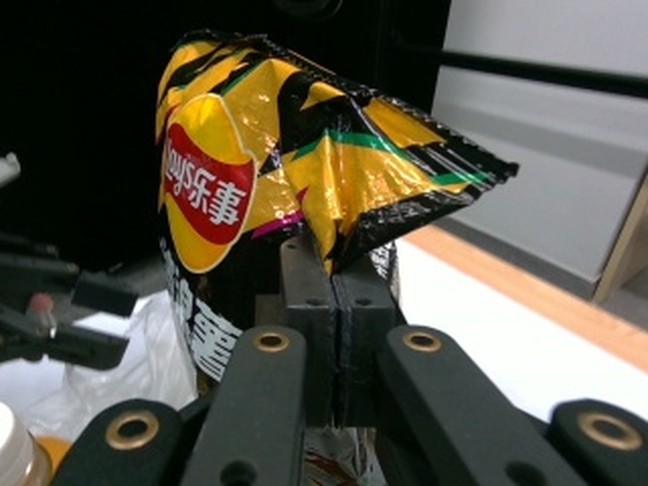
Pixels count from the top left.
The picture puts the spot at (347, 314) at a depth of 0.080 m.
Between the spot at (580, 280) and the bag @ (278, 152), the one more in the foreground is the bag @ (278, 152).
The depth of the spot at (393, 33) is 1.352 m.
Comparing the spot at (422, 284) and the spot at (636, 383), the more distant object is the spot at (422, 284).
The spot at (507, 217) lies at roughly 1.555 m from the camera.
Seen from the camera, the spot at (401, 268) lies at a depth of 0.504 m.
